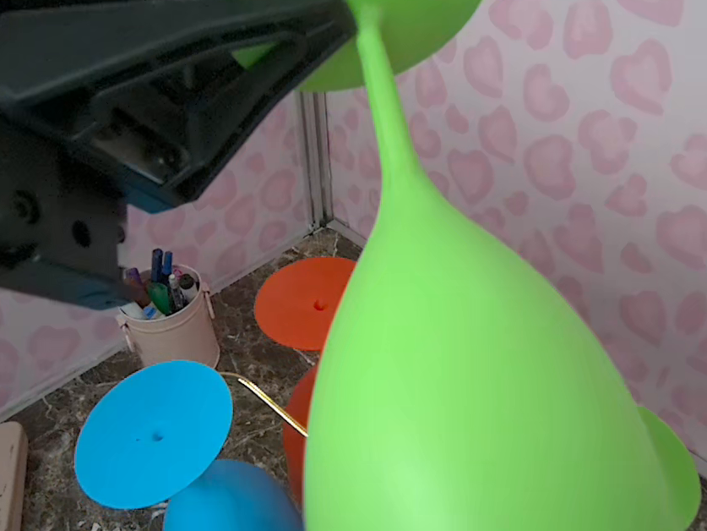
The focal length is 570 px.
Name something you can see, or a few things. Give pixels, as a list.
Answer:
- green wine glass (481,460)

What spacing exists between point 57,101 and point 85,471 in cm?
19.8

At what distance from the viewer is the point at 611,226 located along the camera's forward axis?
1.976 ft

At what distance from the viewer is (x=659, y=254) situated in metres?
0.571

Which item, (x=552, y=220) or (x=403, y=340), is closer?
(x=403, y=340)

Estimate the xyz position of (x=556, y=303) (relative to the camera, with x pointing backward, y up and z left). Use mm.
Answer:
(-103, -7, -39)

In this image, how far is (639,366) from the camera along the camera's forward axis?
649 mm

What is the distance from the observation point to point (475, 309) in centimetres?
9.7

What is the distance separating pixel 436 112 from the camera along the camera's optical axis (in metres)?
0.728

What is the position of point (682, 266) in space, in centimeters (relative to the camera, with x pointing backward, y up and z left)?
(-55.8, -0.2, -34.4)

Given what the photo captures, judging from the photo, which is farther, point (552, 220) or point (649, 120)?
point (552, 220)

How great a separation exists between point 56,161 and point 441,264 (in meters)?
0.103

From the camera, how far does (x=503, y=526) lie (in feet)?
0.270

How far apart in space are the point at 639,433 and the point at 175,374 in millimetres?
264

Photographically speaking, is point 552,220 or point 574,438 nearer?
point 574,438

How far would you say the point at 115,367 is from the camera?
2.519ft

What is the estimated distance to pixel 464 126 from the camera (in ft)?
2.299

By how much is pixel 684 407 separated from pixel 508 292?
653 millimetres
